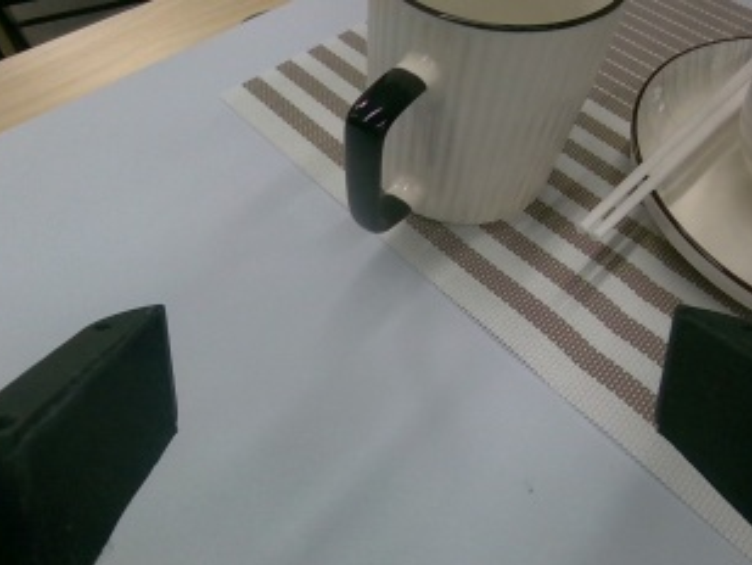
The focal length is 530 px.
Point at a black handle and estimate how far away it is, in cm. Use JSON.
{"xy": [378, 210], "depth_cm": 18.7}
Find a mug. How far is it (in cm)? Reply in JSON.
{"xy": [483, 66], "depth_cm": 16.3}
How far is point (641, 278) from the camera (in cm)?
22.5
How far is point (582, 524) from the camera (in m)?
0.17
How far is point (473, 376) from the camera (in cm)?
20.1
